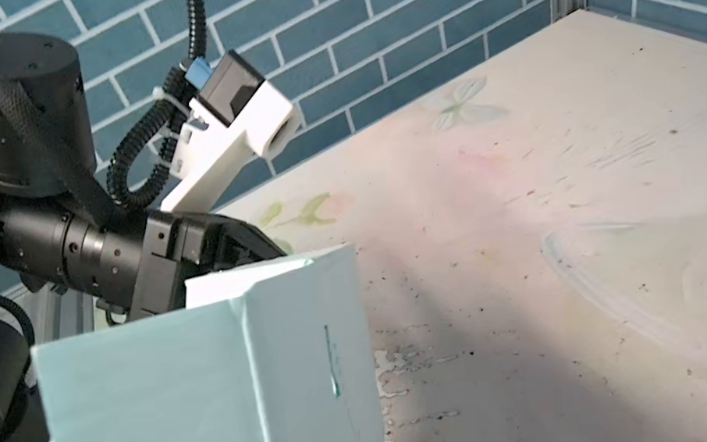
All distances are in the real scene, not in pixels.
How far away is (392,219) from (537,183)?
140 millimetres

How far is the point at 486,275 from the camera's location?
45.5cm

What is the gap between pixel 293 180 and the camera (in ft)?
2.18

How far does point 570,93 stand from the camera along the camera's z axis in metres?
0.62

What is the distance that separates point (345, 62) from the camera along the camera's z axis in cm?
73.0

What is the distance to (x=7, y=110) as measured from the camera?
9.59 inches

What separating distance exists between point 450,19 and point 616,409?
566 millimetres

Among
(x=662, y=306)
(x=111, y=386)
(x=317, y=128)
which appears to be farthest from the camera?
(x=317, y=128)

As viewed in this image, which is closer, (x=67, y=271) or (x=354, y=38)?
(x=67, y=271)

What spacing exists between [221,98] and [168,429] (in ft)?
0.74

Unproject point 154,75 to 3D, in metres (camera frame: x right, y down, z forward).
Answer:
(-0.235, -0.155, 0.634)

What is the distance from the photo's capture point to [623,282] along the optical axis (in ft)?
1.35

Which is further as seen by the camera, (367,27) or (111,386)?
(367,27)

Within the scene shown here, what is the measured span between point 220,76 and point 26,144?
0.337 ft

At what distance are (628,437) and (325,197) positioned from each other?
382mm

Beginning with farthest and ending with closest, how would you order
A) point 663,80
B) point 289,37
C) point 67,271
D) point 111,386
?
1. point 289,37
2. point 663,80
3. point 67,271
4. point 111,386

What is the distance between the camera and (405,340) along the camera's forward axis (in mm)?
425

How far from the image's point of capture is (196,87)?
308 mm

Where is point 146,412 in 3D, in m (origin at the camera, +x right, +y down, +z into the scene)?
(-0.036, 0.031, 0.085)

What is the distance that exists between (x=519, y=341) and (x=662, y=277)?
0.11 meters

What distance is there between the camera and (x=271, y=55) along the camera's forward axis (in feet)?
2.24

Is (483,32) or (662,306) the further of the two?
(483,32)

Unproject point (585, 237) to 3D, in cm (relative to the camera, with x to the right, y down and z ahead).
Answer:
(19.1, 1.7, 45.6)
